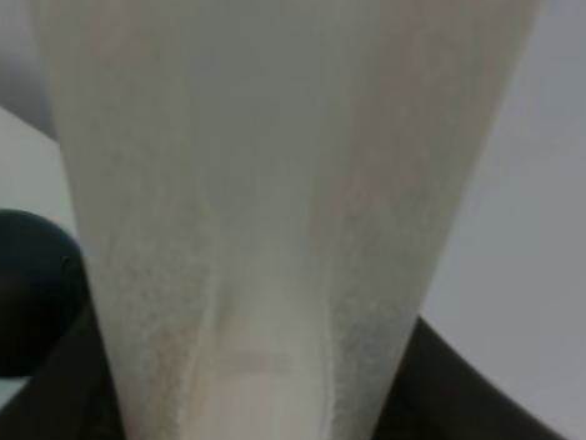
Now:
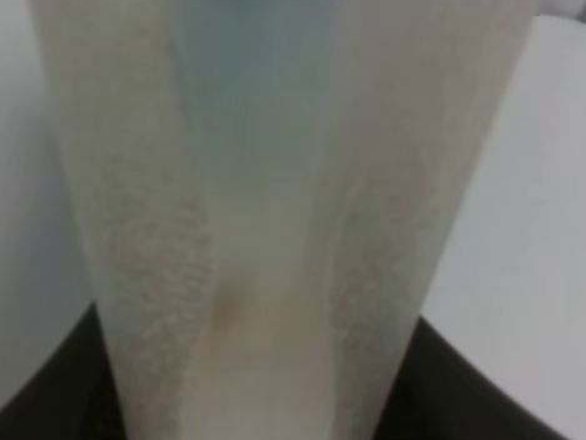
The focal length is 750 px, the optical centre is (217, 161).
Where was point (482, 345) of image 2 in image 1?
out of view
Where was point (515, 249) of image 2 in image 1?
out of view
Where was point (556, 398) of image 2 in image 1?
out of view
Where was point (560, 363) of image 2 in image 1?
out of view
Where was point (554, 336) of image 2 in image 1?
out of view
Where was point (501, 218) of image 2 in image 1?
out of view
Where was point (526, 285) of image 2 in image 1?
out of view
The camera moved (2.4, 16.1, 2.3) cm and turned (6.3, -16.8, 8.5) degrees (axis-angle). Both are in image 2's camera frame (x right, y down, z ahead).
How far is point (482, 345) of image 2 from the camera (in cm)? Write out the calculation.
Match in image 1: out of view, so can't triangulate
Depth ~ 26.8 cm
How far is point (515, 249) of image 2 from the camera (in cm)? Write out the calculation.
Match in image 1: out of view, so can't triangulate
Depth ~ 29.8 cm
